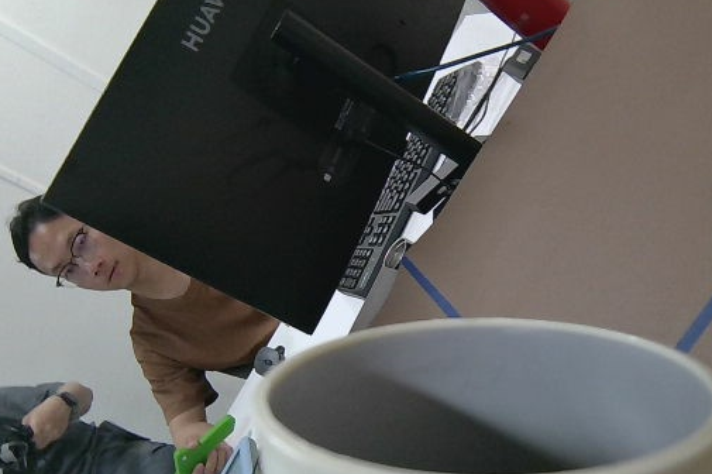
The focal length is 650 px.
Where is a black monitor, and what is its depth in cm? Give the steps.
Position in the image: (213, 160)
Edges: (137, 38), (391, 163)
Span in pixels = sqrt((391 - 137)**2 + (163 - 38)**2) = 283 px
Real span ~ 31.1 cm
Distance from the camera = focal length * real span / span in pixels = 650 * 31.1 / 283 = 71.4 cm
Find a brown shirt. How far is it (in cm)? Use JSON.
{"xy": [200, 330], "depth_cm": 157.3}
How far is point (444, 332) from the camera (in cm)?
15.4
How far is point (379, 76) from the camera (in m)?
0.722
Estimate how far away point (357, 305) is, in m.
1.102
